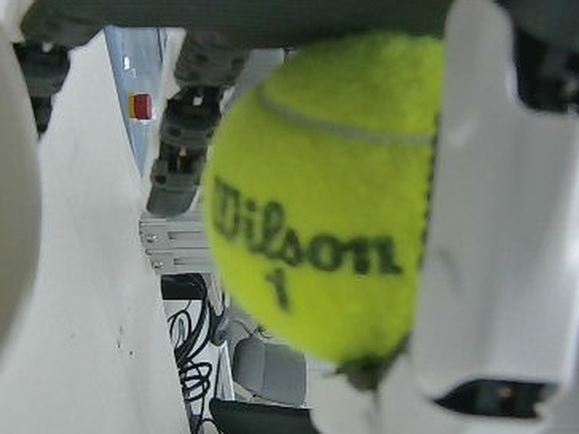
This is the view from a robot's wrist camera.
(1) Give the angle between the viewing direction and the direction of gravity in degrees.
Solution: 87 degrees
